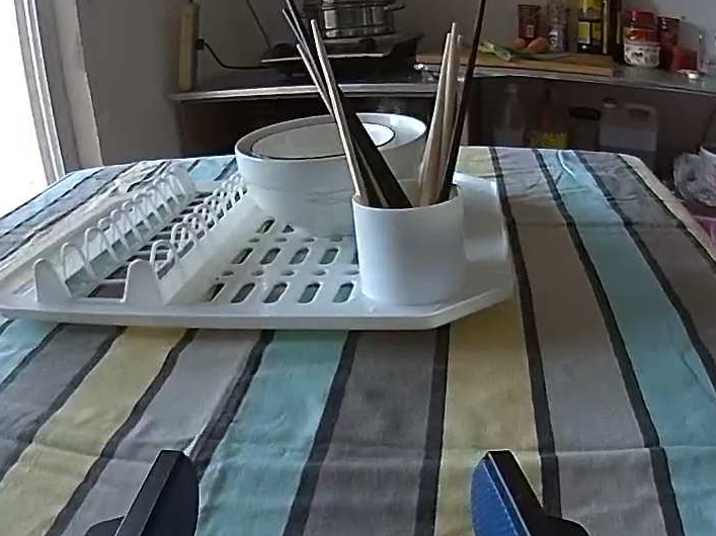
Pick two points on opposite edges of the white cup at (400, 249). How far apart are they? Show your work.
True size ≈ 6.4 cm
Edge pixels: (357, 254), (465, 244)
Size in pixels = √((465 - 357)² + (254 - 244)²) = 108 px
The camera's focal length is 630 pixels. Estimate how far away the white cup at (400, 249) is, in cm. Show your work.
Depth = focal length · true size / size in pixels = 630 · 6.4 / 108 = 37.3 cm
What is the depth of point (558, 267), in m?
0.42
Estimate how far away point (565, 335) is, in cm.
34.5
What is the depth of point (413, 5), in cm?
163.8
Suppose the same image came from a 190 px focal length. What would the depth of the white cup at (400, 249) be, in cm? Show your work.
Depth = focal length · true size / size in pixels = 190 · 6.4 / 108 = 11.3 cm
